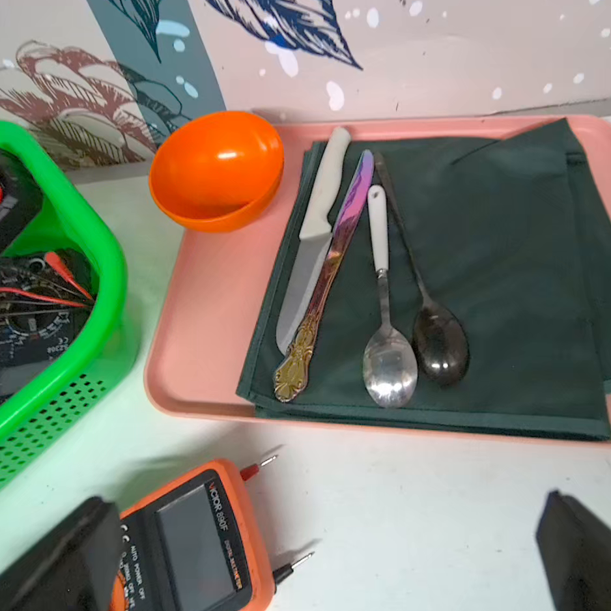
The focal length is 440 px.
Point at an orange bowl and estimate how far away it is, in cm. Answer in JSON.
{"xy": [216, 169], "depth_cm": 39.0}
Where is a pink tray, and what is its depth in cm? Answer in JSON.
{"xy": [221, 275], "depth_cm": 37.1}
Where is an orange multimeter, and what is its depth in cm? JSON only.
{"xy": [195, 585], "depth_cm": 23.5}
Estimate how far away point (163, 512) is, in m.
0.25
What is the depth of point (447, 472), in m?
0.28
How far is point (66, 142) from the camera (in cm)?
47.5
